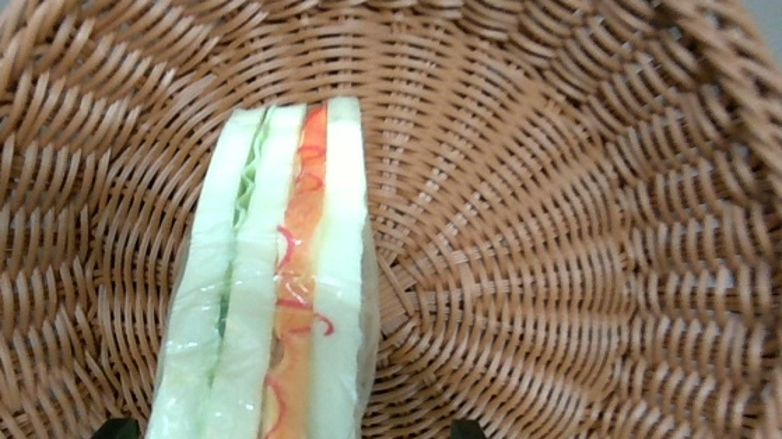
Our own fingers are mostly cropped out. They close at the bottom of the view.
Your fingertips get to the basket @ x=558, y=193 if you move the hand 3.8 in right, 2.7 in up and 2.2 in forward.
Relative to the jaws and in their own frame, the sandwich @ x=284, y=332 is 0.0 in left, 1.5 in up and 0.9 in back.
